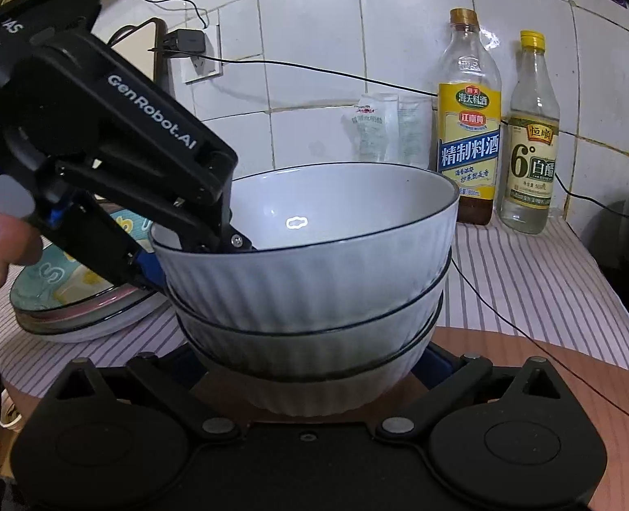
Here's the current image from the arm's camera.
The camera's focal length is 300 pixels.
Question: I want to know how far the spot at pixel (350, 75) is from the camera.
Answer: That's 367 millimetres.

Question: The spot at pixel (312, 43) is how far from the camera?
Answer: Roughly 358 millimetres.

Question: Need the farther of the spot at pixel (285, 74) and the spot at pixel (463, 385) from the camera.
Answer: The more distant is the spot at pixel (285, 74).

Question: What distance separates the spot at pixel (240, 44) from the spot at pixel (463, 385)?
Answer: About 515 millimetres apart.

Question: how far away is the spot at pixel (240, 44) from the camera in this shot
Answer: The depth is 389 millimetres.

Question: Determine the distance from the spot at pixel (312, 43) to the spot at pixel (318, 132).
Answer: Approximately 140 millimetres.

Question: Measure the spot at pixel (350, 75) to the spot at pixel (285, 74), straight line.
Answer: roughly 99 millimetres

